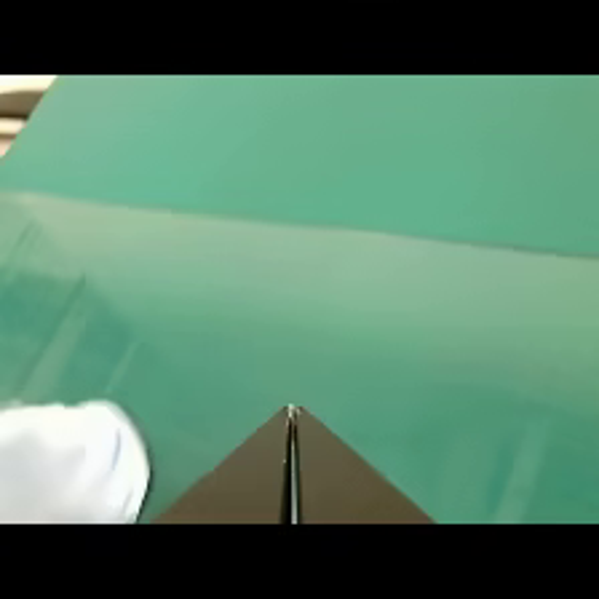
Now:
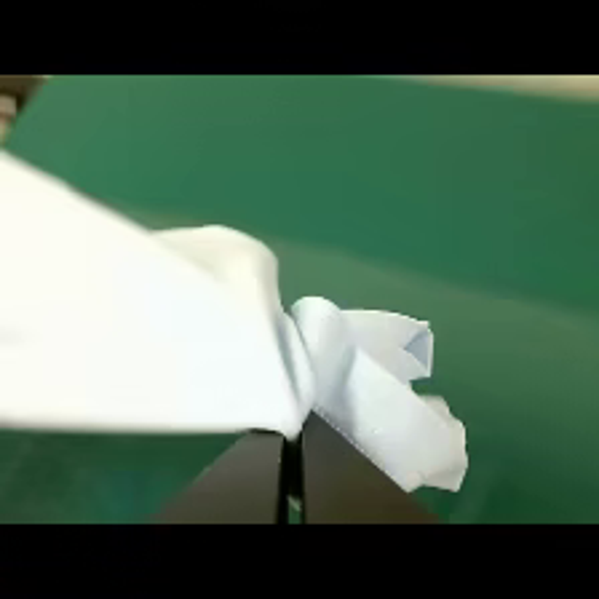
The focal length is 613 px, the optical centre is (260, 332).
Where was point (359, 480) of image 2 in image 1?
on the gripper
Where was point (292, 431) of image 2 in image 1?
moved
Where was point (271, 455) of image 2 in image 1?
on the gripper
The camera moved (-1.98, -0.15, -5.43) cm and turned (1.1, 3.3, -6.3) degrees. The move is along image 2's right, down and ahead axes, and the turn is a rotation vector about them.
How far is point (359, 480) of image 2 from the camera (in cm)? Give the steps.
Match in image 1: it moves with the camera, so can't triangulate
Estimated depth ~ 12.2 cm
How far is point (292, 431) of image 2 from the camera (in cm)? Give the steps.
Match in image 1: it moved, so can't triangulate
Estimated depth ~ 14.7 cm
